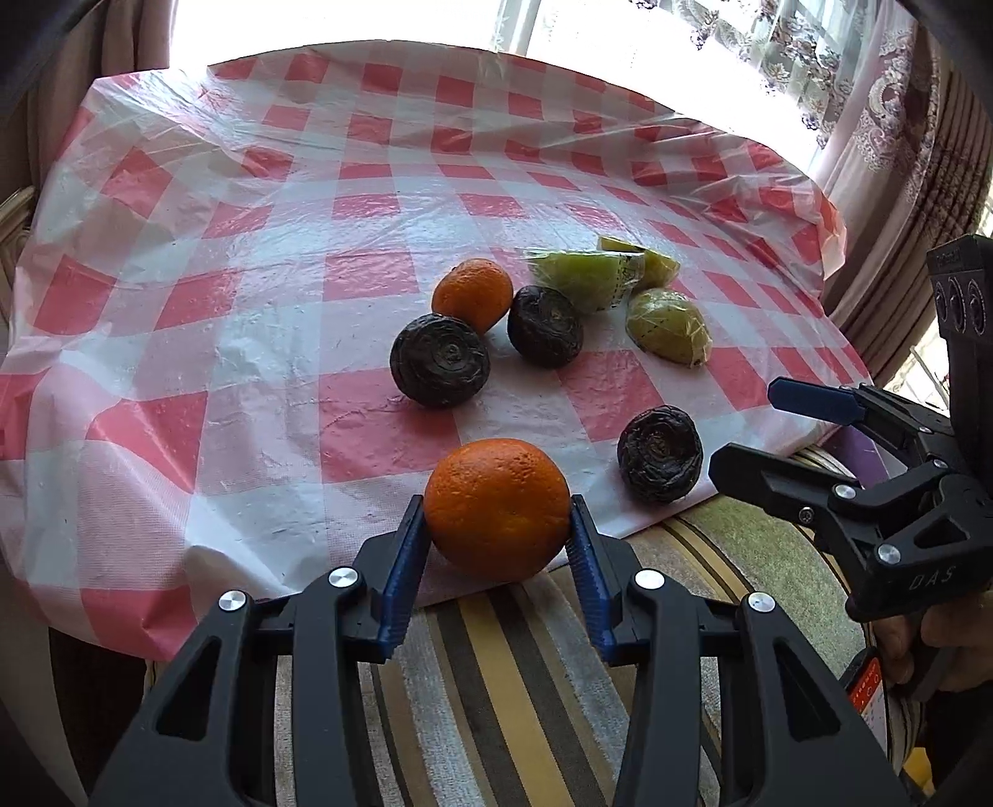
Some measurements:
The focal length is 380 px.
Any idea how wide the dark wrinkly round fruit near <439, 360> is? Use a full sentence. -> To grasp the dark wrinkly round fruit near <439, 360>, the gripper must open about 4.0cm.
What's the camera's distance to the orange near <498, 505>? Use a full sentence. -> The camera sees the orange near <498, 505> at a depth of 9.8cm.
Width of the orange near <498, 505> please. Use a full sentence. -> The estimated width of the orange near <498, 505> is 4.1cm.
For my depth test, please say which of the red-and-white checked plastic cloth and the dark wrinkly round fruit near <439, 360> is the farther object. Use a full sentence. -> Between the red-and-white checked plastic cloth and the dark wrinkly round fruit near <439, 360>, the one lying at greater depth is the red-and-white checked plastic cloth.
